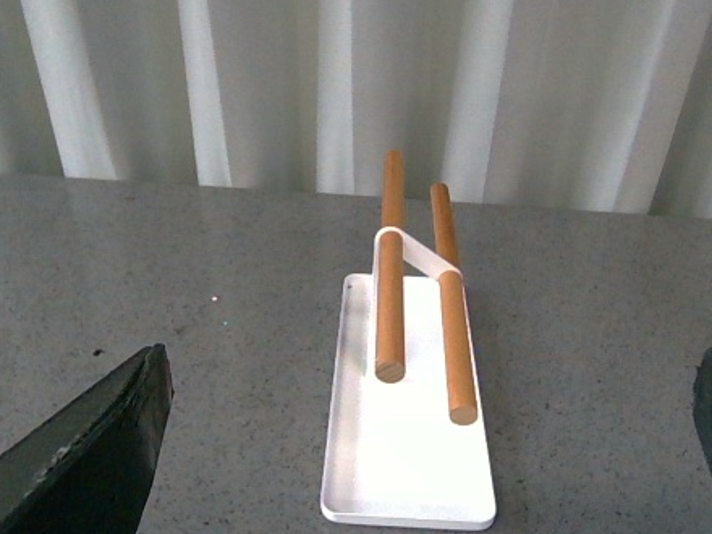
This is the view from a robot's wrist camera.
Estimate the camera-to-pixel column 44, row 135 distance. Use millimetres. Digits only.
777

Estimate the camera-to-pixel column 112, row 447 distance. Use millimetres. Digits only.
82

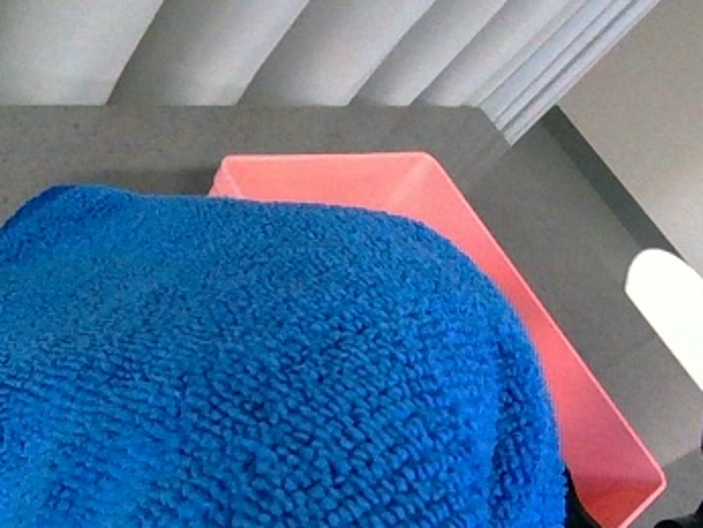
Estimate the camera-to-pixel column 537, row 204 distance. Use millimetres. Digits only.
1120

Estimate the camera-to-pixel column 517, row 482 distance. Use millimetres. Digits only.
106

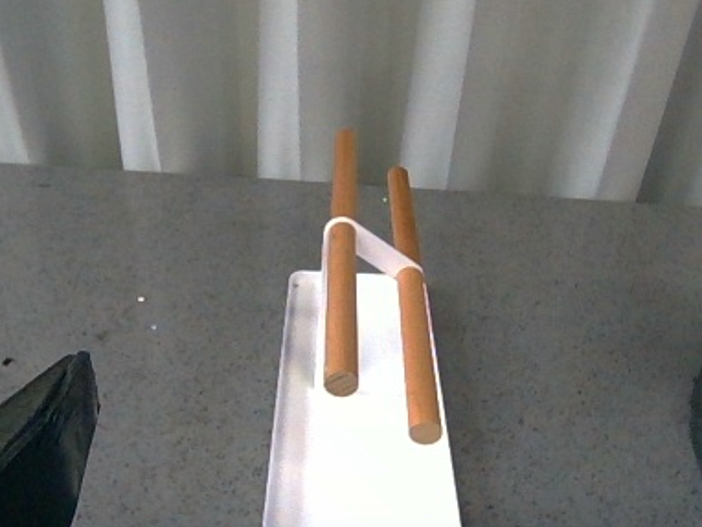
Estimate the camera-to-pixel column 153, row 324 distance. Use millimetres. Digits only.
545

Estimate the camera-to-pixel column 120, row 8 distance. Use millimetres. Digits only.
636

